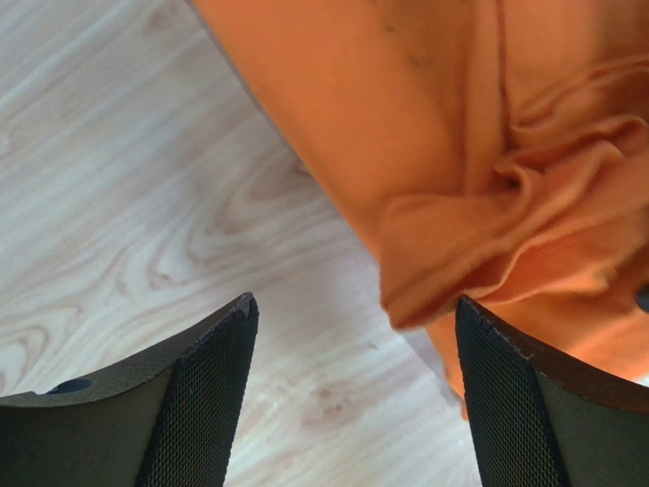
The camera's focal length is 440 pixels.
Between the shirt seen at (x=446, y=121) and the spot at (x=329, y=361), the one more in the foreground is the shirt seen at (x=446, y=121).
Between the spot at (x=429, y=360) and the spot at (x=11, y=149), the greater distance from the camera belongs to the spot at (x=429, y=360).
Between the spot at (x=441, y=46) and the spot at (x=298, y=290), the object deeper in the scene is the spot at (x=298, y=290).
